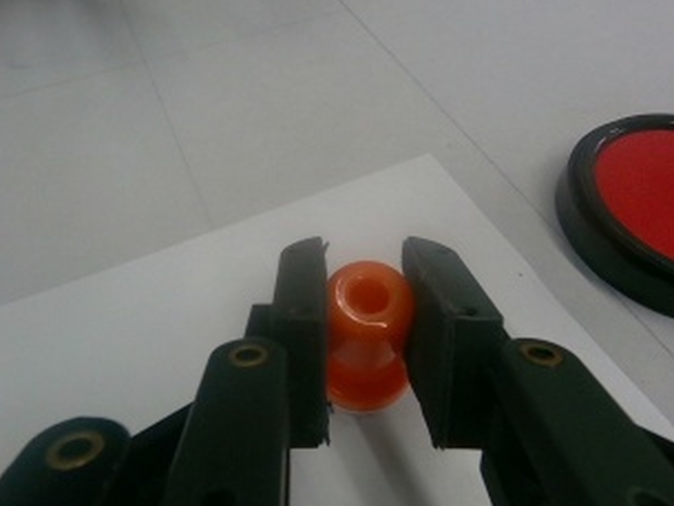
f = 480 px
<question>Find an orange stamp. Give the pixel, then the depth in inches.</question>
<answer>[365, 330], 3 in</answer>
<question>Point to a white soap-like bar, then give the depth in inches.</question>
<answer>This image doesn't seem to have a white soap-like bar in it.</answer>
